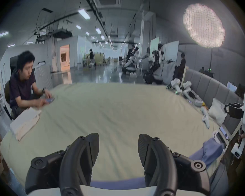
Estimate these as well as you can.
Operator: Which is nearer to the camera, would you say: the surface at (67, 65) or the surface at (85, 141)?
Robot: the surface at (85, 141)
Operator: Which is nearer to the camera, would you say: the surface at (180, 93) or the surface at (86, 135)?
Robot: the surface at (86, 135)
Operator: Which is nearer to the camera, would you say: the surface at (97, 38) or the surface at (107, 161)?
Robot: the surface at (107, 161)
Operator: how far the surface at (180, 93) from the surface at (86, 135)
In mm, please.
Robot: 1073 mm
